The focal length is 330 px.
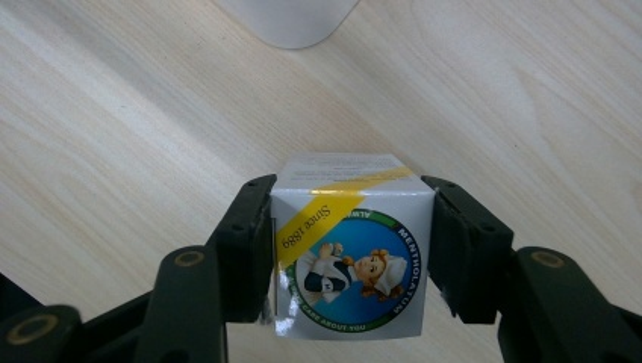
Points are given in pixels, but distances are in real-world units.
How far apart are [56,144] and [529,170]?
25.0cm

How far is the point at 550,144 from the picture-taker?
17.1 centimetres

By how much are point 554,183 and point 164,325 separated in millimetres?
194

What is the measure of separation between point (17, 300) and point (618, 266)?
1.085ft

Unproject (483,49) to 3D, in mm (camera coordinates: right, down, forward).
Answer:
(83, -68, 167)

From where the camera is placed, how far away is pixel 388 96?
0.170 m

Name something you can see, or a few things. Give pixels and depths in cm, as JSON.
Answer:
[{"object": "round cartoon nurse label", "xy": [349, 253], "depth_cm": 7.9}]

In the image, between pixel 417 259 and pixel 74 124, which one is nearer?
pixel 417 259

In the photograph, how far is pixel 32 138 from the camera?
17.3cm

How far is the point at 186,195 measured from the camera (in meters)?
0.175

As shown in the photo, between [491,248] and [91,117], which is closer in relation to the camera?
[491,248]

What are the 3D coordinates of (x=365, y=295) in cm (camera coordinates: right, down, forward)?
(1.1, 2.8, 8.0)

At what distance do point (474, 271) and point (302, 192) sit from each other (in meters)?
0.041

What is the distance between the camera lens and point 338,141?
172 mm

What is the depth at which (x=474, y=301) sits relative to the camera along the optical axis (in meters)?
0.070

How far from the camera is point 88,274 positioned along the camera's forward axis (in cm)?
17.9

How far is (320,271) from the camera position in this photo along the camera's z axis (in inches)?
3.13

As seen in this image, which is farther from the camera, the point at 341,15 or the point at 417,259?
the point at 341,15
